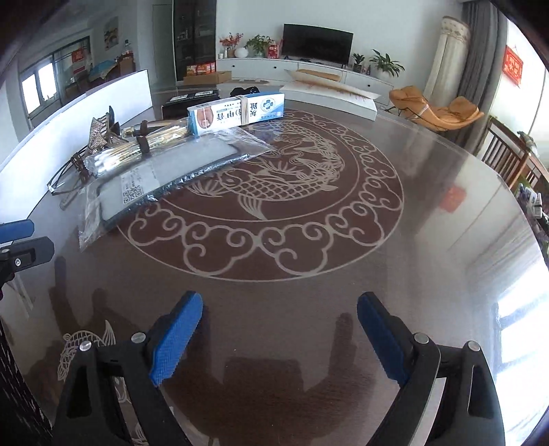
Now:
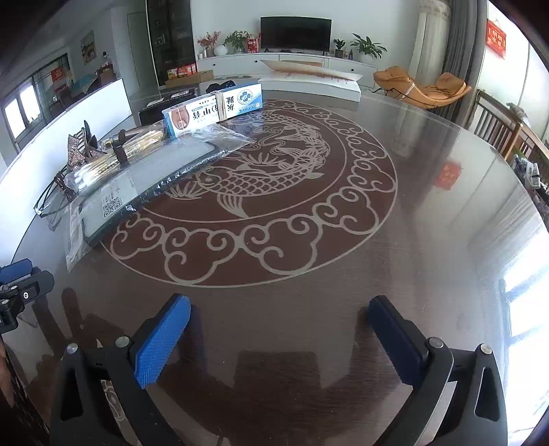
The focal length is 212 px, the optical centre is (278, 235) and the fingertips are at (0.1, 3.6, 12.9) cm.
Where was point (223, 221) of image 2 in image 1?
[242, 221]
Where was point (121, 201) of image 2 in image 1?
[143, 190]
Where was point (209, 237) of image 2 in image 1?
[229, 234]
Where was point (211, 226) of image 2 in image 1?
[231, 223]
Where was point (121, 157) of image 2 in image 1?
[144, 147]
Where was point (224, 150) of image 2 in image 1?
[246, 154]
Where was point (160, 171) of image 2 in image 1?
[183, 166]
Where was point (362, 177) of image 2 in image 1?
[372, 193]
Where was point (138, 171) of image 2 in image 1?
[161, 163]
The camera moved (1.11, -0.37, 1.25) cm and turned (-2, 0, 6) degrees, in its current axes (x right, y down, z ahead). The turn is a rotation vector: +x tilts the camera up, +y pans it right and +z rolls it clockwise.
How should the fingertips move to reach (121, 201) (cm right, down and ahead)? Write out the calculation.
Same point in image 1: (143, 190)
Lens distortion: too large to triangulate
Depth ≈ 15.0 cm
Right of the camera ≈ -14.0 cm
Down from the camera ≈ -3.1 cm
Offset = (right, down, depth) - fingertips = (-14.0, -3.1, 15.0) - (0.1, 3.6, 12.9) = (-14.1, -6.7, 2.1) cm
Between the fingers? no
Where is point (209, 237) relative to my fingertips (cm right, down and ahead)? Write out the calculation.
Same point in image 1: (229, 234)
Lens distortion: small
With the camera's turn undone = (229, 234) rotated by (2, 0, -6) degrees = (229, 232)
Shift in x = 229 - 209 = 20 px
Pixels from centre = 229 - 278 = -49 px
Depth = (focal length · move right - pixels from centre · move ahead) / shift = (212 · 1.11 - (-49) · 1.25) / 20 = (235.32 - (-61.25)) / 20 = 296.57 / 20 = 14.8 cm
Right of the camera ≈ -5.0 cm
Down from the camera ≈ 0.1 cm
Offset = (right, down, depth) - fingertips = (-5.0, 0.1, 14.8) - (0.1, 3.6, 12.9) = (-5.1, -3.5, 1.9) cm
Between the fingers? no
